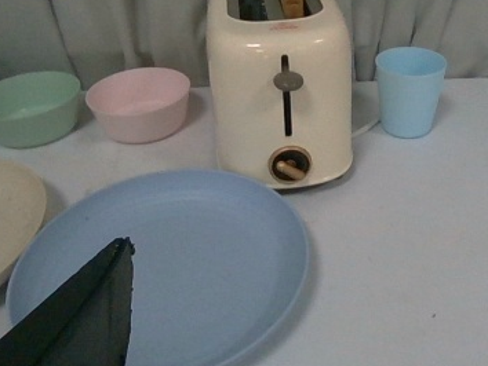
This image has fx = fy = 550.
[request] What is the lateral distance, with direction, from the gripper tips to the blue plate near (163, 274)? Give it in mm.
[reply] left 111
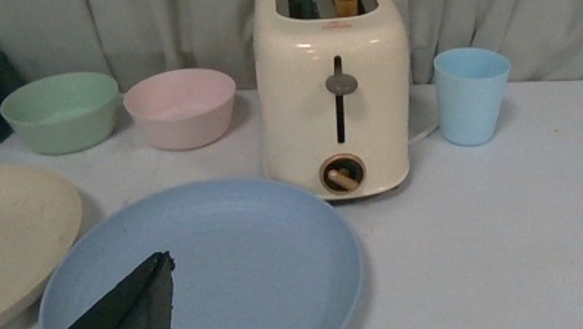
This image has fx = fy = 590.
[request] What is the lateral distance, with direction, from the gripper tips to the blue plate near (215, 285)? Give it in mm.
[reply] left 104
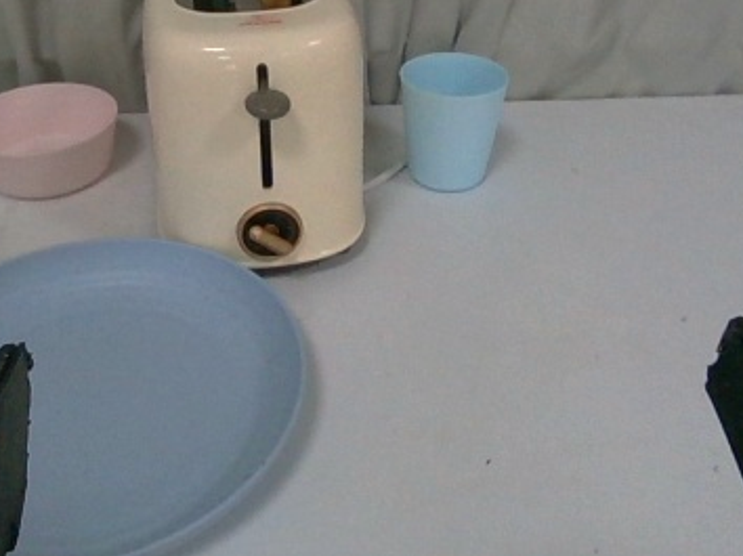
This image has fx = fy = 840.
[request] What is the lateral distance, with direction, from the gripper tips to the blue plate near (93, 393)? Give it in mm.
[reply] left 103
